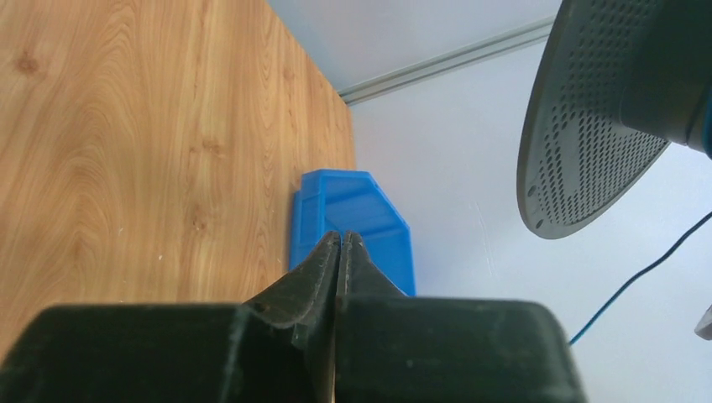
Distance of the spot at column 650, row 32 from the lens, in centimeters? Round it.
Depth: 12 cm.
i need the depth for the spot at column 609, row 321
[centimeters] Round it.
Roughly 54 cm from the viewpoint.
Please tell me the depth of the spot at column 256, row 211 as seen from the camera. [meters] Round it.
It's 0.44 m away.
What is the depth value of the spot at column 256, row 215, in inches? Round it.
Approximately 17 in.
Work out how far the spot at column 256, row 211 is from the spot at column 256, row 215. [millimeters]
Around 4 mm, point to point.
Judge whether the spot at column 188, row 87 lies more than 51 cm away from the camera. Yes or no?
no
